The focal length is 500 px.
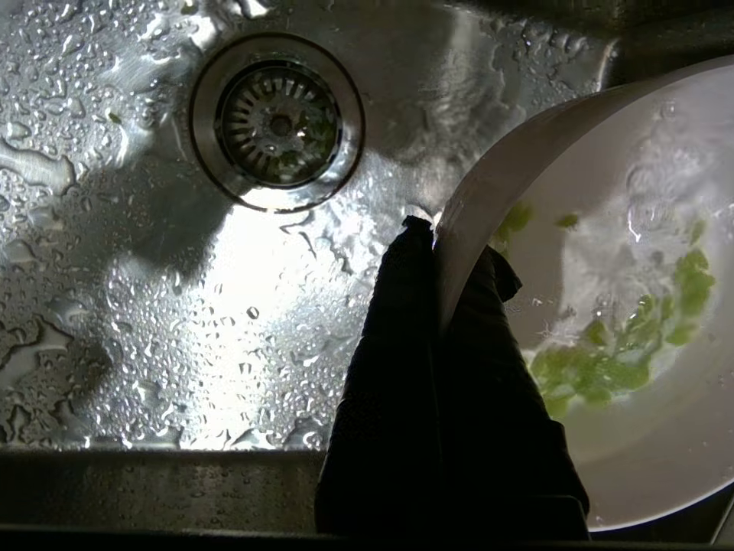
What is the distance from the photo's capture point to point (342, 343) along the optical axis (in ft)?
1.346

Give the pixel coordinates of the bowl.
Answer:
(696, 291)

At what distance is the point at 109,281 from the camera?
362 mm

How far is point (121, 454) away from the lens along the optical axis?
40.8cm

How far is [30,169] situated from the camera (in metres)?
0.326

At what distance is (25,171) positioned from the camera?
0.326 metres

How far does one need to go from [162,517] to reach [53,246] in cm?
22.1

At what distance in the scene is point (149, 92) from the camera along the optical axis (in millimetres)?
327

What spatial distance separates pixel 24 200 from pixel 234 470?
25.6cm

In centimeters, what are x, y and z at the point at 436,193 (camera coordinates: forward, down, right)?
(38.5, -6.3, 5.4)

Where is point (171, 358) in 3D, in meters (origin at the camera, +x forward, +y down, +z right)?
(0.392, 0.065, -0.151)

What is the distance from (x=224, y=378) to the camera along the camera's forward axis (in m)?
0.405

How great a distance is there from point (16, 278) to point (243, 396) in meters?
0.182

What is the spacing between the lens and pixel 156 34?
312mm

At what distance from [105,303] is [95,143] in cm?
11.3
